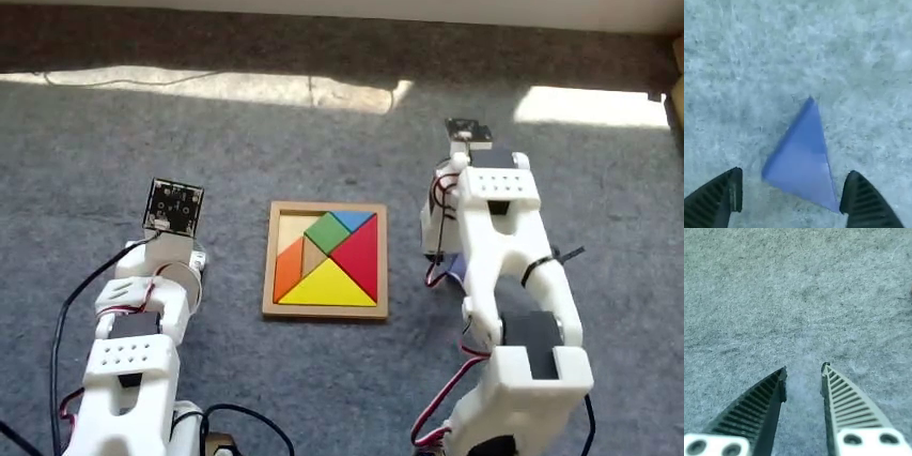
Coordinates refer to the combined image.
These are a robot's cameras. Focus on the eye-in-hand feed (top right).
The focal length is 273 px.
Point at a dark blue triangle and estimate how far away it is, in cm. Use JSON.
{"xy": [801, 157], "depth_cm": 13.1}
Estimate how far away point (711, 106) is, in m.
0.13
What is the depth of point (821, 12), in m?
0.12
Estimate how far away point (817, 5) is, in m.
0.11
